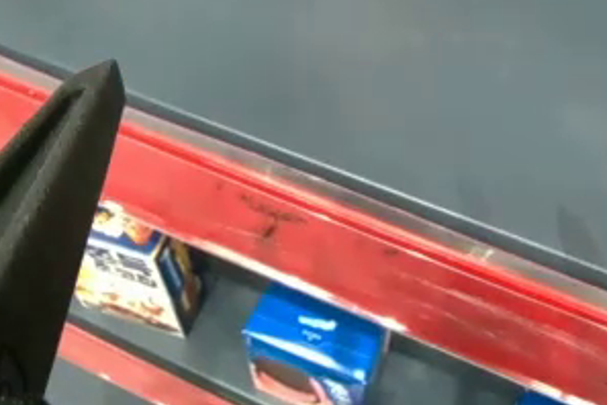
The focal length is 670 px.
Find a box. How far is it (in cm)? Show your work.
Pixel: (319, 348)
Opposite edges: (247, 328), (373, 380)
Span in pixels = √((373 - 247)² + (380 - 328)²) = 136 px
True span ≈ 9.6 cm
Distance = focal length · true span / span in pixels = 670 · 9.6 / 136 = 47.3 cm
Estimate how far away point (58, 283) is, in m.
0.093
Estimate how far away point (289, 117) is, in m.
0.262
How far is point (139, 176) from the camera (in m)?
0.276
